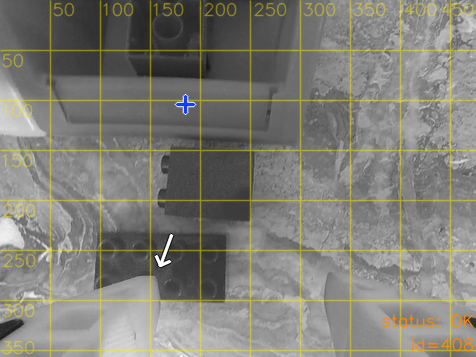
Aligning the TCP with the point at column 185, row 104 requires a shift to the left.
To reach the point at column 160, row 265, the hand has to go left.
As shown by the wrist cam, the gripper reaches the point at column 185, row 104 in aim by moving up.
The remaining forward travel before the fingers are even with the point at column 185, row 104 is 5.6 cm.
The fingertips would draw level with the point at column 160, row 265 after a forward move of 3.6 cm.
